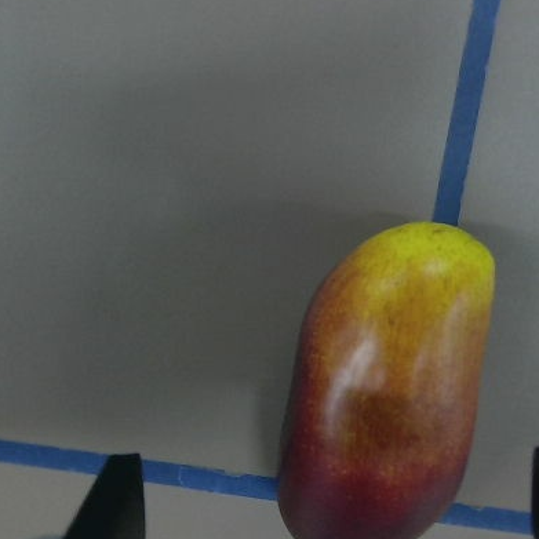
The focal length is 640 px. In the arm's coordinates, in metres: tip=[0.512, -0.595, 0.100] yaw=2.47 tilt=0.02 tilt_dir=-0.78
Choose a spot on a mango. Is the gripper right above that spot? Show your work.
Mango: pixel (377, 440)
Spot straight below the gripper: (327, 408)
Error right in the picture ~ 0.015 m
Error up in the picture ~ -0.009 m
Picture right, in the arm's axes = (cos(yaw), sin(yaw)) = (cos(2.47), sin(2.47)) = (-0.783, 0.622)
Picture up, in the arm's axes = (-sin(yaw), cos(yaw)) = (-0.622, -0.783)
Move = error right * picture right + error up * picture up = 0.015 * (-0.783, 0.622) + (-0.009) * (-0.622, -0.783) = (-0.006, 0.016) m
New position = tip + move = (0.512, -0.595) + (-0.006, 0.016) = (0.506, -0.579) m
Distance to move = sqrt((-0.006)**2 + 0.016**2) = 0.017 m
Lined up (within 0.02 m)? 0.017 < 0.02, so yes
